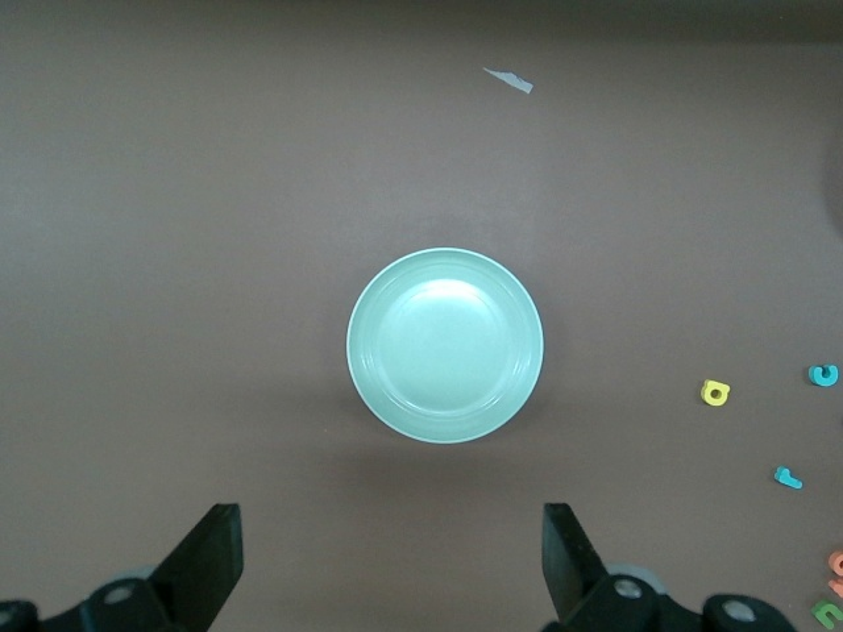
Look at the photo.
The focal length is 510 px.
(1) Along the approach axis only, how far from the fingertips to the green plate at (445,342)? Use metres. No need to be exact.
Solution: approximately 0.37m
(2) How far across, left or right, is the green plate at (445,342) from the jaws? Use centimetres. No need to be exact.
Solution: right: 3cm
